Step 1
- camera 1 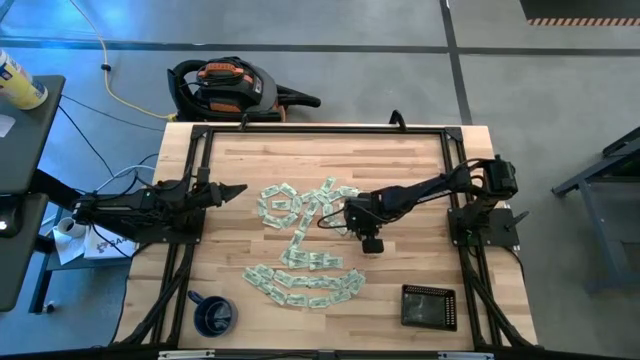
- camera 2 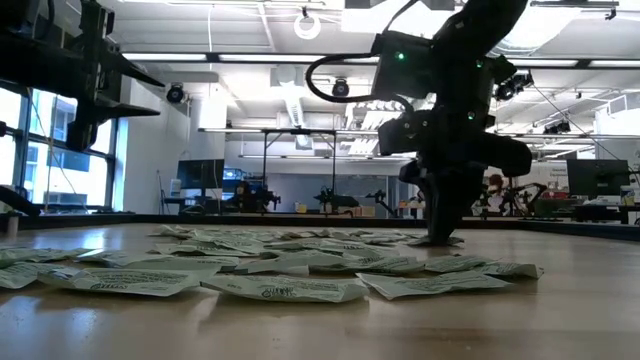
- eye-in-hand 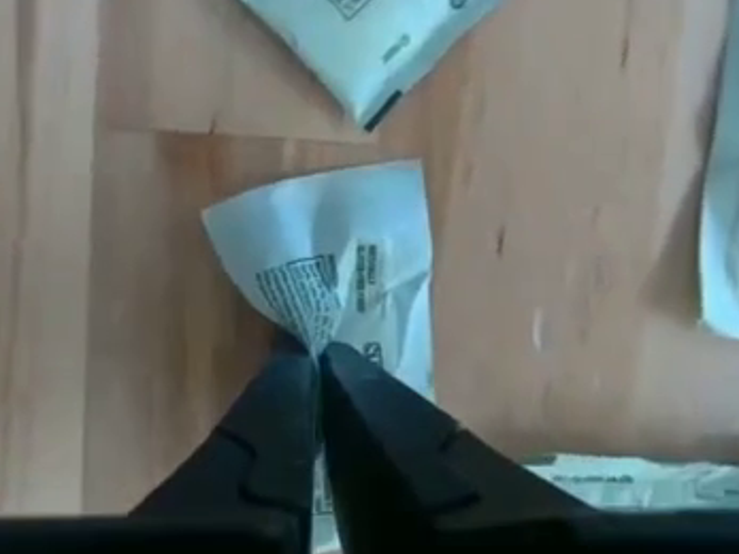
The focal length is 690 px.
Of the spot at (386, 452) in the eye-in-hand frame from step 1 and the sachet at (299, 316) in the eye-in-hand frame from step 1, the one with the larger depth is the sachet at (299, 316) in the eye-in-hand frame from step 1.
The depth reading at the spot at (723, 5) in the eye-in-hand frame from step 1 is 0.114 meters.
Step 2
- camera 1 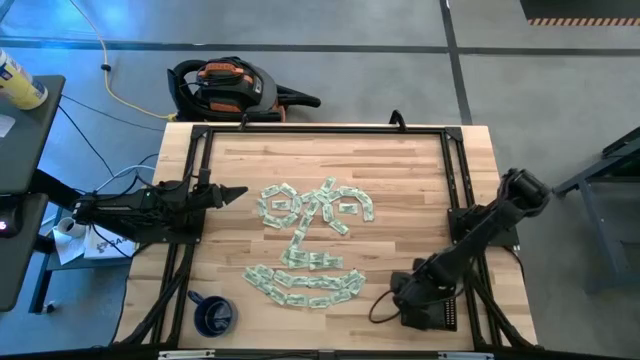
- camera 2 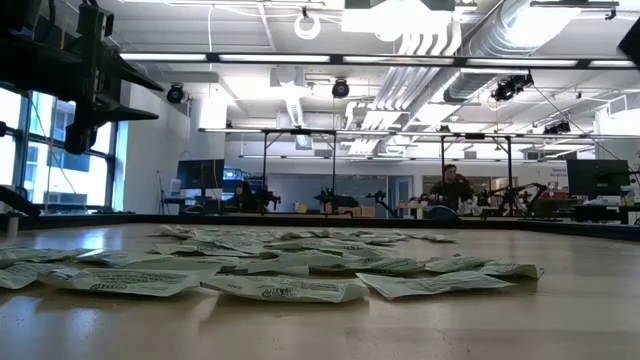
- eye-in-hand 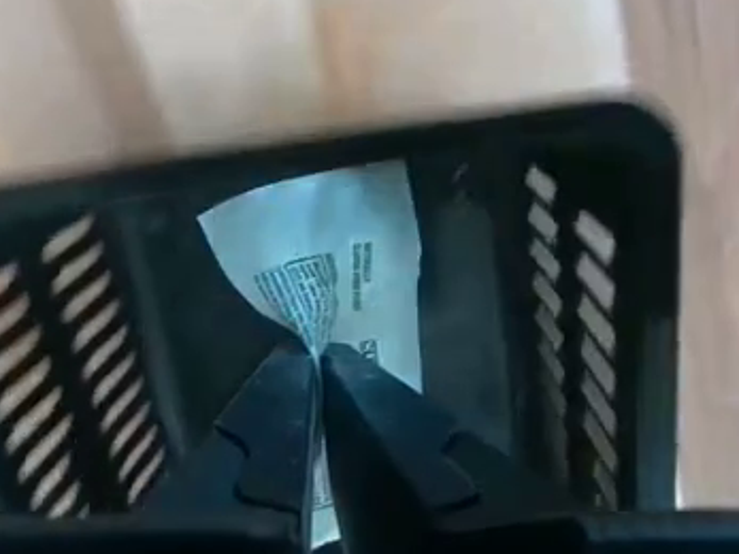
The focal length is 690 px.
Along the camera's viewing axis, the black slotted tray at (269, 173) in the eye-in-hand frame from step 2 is 0.118 meters out.
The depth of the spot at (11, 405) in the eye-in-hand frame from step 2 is 0.139 meters.
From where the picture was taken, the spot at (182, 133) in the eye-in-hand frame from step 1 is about 0.104 meters away.
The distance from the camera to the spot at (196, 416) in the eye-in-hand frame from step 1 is 0.111 meters.
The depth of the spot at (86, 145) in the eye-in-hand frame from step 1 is 0.102 meters.
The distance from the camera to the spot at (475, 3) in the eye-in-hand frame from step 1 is 0.107 meters.
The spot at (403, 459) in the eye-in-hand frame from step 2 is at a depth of 0.071 meters.
